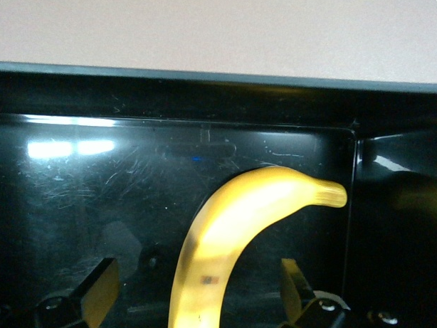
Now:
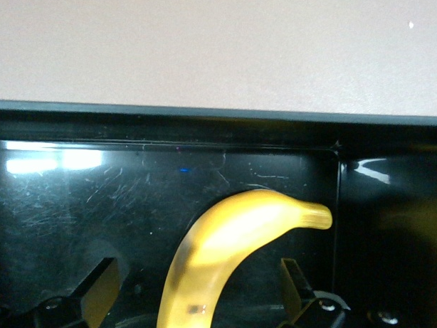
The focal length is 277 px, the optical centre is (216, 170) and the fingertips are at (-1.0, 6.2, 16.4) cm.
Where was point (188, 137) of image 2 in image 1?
[203, 112]
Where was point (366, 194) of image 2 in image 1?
[383, 173]
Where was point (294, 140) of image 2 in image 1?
[310, 117]
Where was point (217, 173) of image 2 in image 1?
[232, 150]
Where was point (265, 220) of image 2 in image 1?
[279, 195]
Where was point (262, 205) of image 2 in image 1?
[276, 182]
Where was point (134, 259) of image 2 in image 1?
[150, 233]
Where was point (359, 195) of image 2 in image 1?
[375, 174]
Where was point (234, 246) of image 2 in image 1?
[247, 222]
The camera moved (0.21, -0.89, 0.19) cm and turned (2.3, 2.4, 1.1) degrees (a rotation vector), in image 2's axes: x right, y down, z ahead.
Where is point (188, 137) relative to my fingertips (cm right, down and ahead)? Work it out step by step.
Match in image 1: (203, 112)
Lens distortion: small, but there's too little parallax to triangulate reliably
Estimated depth ≈ 18.0 cm
Right of the camera = (x − centre x) × depth ÷ focal length = (188 − 216) × 18.0 ÷ 277 = -1.8 cm
Down from the camera = (y − centre y) × depth ÷ focal length = (137 − 170) × 18.0 ÷ 277 = -2.1 cm
Offset = (right, down, depth) − fingertips = (-1.8, -2.1, 18.0) − (-1.0, 6.2, 16.4) = (-0.8, -8.3, 1.6) cm
Is that point where the fingertips would close? no
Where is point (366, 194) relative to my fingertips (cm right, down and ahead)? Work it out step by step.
Match in image 1: (383, 173)
Lens distortion: small
Without the rotation = (383, 173) rotated by (-2.3, -2.4, -1.1) degrees = (368, 181)
Parallax in y = 181 − 194 = -13 px
Pixels from centre = 181 − 170 = 11 px
Depth = (focal length × move down − pixels from centre × move ahead) ÷ parallax = (277 × (-0.89) − 11 × 0.19) ÷ (-13) = (-246.53 − 2.09) ÷ (-13) = -248.62 ÷ (-13) = 19.1 cm
Right of the camera = (x − centre x) × depth ÷ focal length = (366 − 216) × 19.1 ÷ 277 = 10.3 cm
Down from the camera = (y − centre y) × depth ÷ focal length = (194 − 170) × 19.1 ÷ 277 = 1.7 cm
Offset = (right, down, depth) − fingertips = (10.3, 1.7, 19.1) − (-1.0, 6.2, 16.4) = (11.3, -4.5, 2.7) cm
Is that point where the fingertips would close? no
